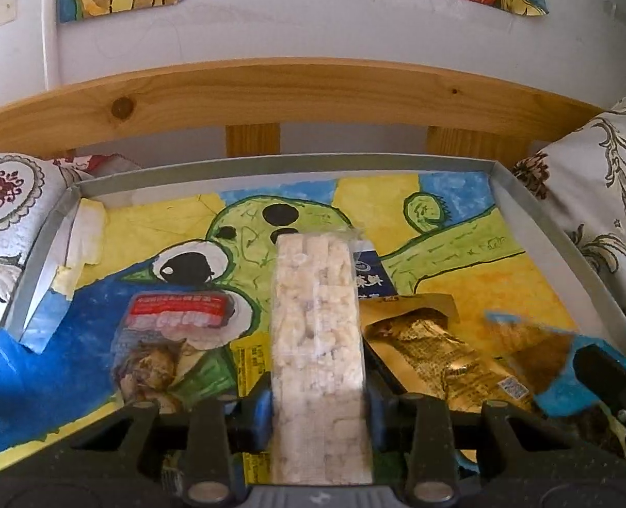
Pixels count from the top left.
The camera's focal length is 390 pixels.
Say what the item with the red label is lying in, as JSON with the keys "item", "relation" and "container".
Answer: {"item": "clear package with a red label", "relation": "in", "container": "shallow tray with a painted base"}
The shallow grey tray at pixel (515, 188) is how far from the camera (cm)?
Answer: Close to 28 cm.
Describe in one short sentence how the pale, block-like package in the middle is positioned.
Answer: It is being held upright between the gripper's jaws.
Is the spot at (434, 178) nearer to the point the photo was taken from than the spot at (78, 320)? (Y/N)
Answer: N
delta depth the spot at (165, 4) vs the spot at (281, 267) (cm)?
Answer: By about 13 cm.
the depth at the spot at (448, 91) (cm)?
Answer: The depth is 31 cm.
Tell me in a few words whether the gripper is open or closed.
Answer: Closed on an item
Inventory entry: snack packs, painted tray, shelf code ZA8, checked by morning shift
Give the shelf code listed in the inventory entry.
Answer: ZA8
